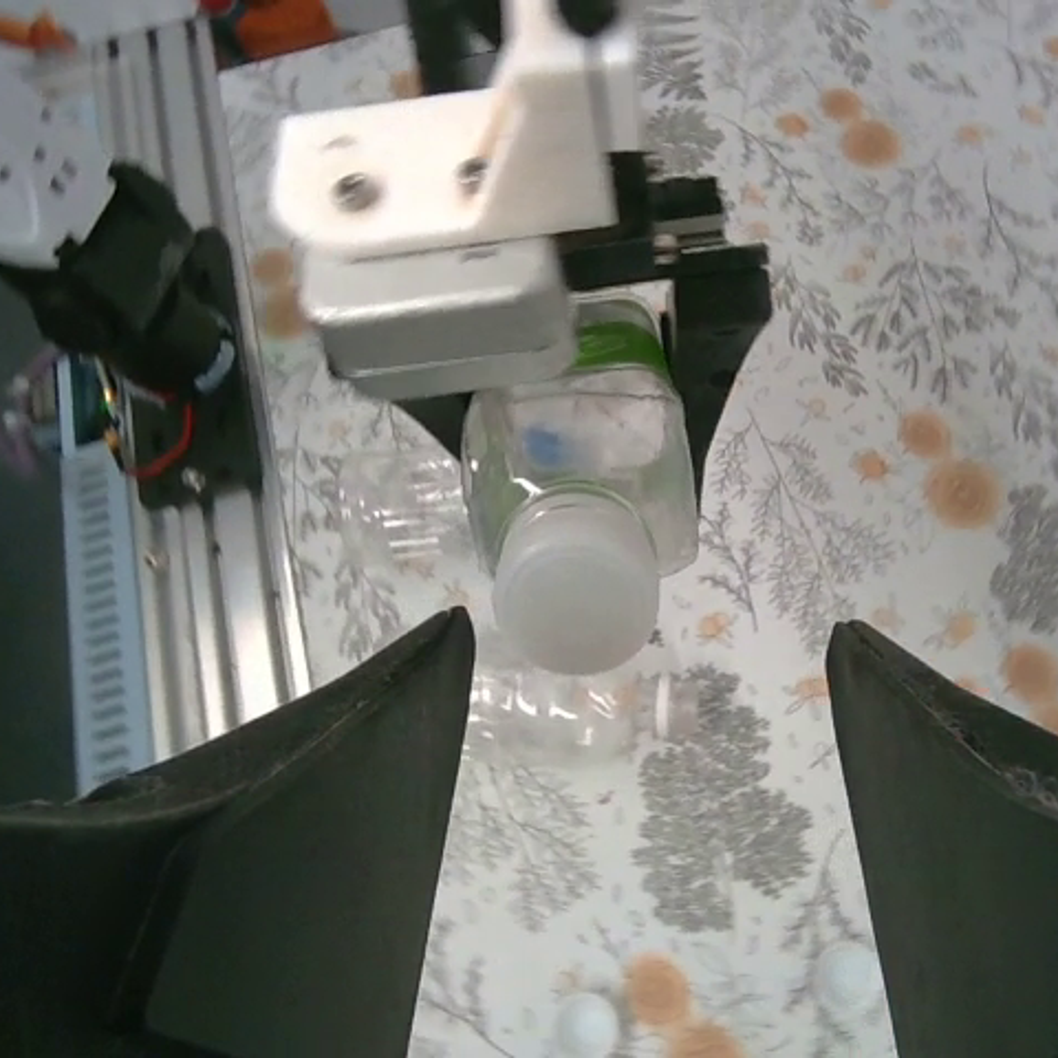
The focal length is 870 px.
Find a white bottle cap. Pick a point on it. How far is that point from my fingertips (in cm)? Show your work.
Where the fingertips would meet: pixel (648, 637), depth ≈ 14.9 cm
White bottle cap: pixel (589, 1023), depth ≈ 40.7 cm
Forward = object depth − fingertip depth = 40.7 − 14.9 = 25.8 cm
Right of the fingertips ≈ -3.1 cm
Down from the fingertips ≈ 21.6 cm
Total distance = √(forward² + right² + down²) = √(25.8² + (-3.1)² + 21.6²) = 33.8 cm
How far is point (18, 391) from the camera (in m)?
0.540
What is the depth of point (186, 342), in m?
0.498
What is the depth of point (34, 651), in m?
0.488
